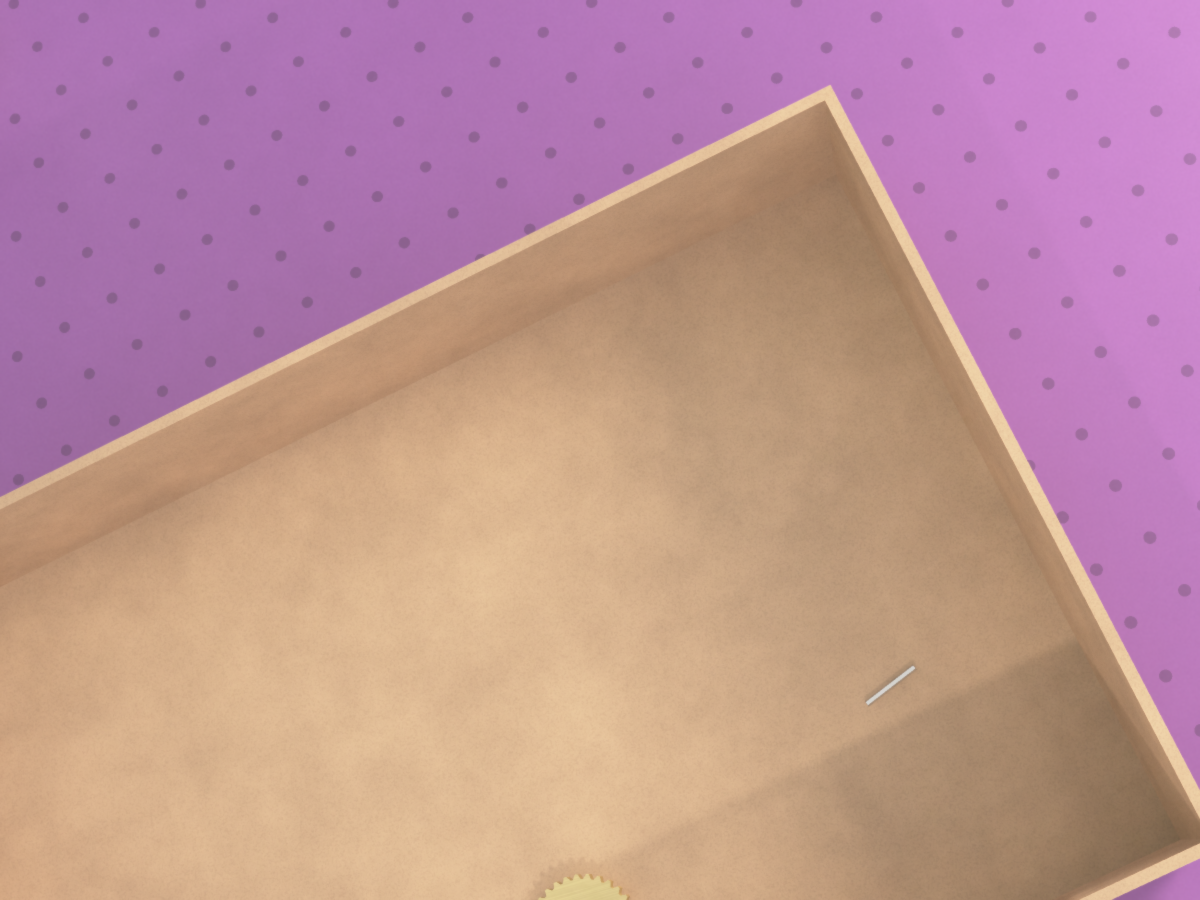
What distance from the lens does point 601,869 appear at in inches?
43.16

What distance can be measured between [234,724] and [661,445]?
27.4 centimetres

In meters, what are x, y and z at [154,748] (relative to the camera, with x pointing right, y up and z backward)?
(-0.240, -0.161, -1.144)

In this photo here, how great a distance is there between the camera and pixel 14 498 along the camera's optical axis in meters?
1.06

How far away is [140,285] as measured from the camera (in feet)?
3.93

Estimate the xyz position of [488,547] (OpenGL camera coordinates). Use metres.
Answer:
(-0.060, -0.052, -1.137)

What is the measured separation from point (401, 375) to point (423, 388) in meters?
0.02

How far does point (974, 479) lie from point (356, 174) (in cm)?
38.2

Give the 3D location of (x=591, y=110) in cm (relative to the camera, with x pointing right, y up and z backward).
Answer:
(-0.5, 18.8, -117.6)

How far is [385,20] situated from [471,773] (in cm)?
42.6

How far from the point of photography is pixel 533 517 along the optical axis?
1.14m

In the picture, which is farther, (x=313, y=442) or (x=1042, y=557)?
(x=313, y=442)

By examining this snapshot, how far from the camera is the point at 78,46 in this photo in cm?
123.1

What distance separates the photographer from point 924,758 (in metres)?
1.08

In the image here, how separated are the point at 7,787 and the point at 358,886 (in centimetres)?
20.4

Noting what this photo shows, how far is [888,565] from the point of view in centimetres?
110.2

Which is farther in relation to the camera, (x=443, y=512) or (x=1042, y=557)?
(x=443, y=512)

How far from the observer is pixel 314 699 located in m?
1.14

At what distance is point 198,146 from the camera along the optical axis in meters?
1.21

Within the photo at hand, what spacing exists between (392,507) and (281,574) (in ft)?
0.23
